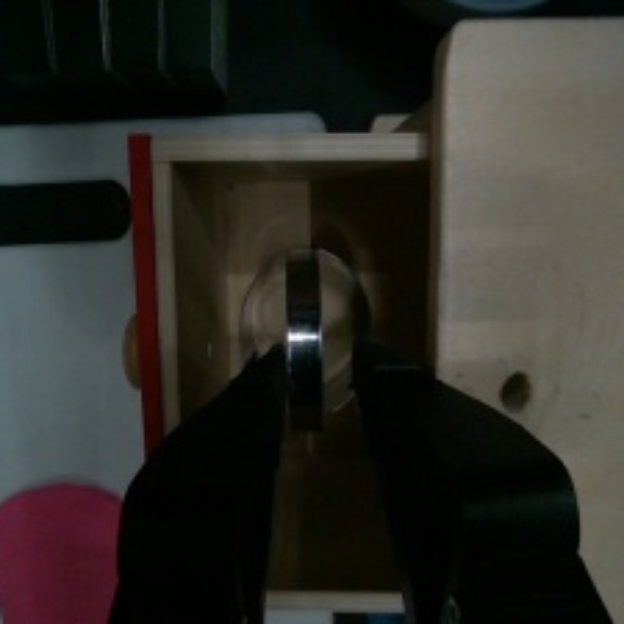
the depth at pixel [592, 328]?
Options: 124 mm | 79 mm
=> 124 mm
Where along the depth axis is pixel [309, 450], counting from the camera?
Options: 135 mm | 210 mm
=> 210 mm
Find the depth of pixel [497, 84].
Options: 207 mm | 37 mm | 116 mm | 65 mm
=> 116 mm
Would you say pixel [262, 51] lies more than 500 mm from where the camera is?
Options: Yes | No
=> No
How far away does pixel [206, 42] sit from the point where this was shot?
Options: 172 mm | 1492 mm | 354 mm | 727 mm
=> 172 mm
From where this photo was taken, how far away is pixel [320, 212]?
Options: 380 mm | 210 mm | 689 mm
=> 210 mm
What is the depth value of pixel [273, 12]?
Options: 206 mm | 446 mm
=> 206 mm
